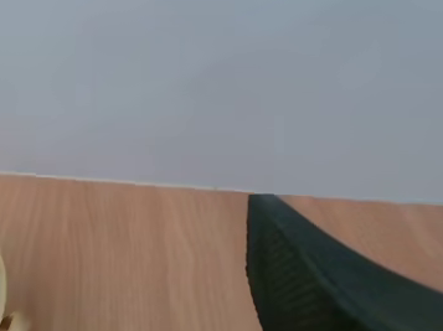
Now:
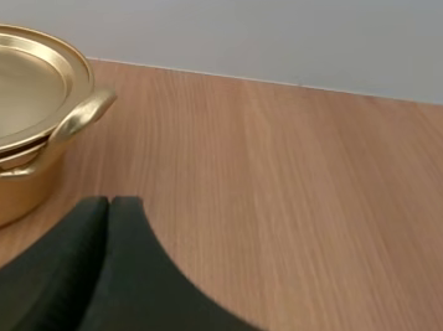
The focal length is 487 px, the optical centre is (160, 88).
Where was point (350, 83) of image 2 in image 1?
[267, 186]
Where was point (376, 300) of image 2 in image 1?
out of view
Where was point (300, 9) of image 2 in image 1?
[217, 126]
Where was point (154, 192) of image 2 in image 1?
out of view
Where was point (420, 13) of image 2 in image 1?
[329, 126]
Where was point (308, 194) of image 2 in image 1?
out of view
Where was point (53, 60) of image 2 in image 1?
out of view
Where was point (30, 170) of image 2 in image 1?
out of view
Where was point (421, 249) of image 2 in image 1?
out of view
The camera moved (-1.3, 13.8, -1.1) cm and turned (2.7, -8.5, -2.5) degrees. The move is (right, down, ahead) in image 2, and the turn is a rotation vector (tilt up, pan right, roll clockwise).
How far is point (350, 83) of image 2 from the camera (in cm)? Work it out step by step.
In image 1: (267, 186)
Lens distortion: small
With the camera's turn undone = (267, 186) rotated by (-2.7, 8.5, 2.5) degrees = (342, 222)
Parallax in y = 222 − 83 = 139 px
Pixels from centre = 222 − 88 = 134 px
Depth = (focal length × move down − pixels from centre × move ahead) / parallax = (487 × 13.8 − 134 × (-1.1)) / 139 = (6720.6 − (-147.4)) / 139 = 6868 / 139 = 49.4 cm
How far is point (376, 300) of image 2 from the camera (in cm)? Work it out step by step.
In image 1: out of view, so can't triangulate
Estimated depth ≈ 28.1 cm
